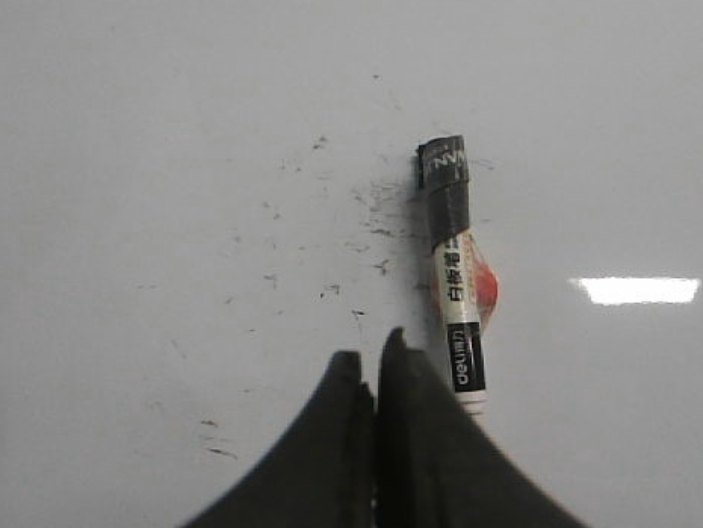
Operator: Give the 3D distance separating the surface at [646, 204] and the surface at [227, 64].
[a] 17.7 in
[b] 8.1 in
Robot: [b]
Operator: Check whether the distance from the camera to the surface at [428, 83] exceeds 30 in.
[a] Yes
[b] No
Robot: [b]
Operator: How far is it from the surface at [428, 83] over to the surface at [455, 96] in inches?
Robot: 0.6 in.
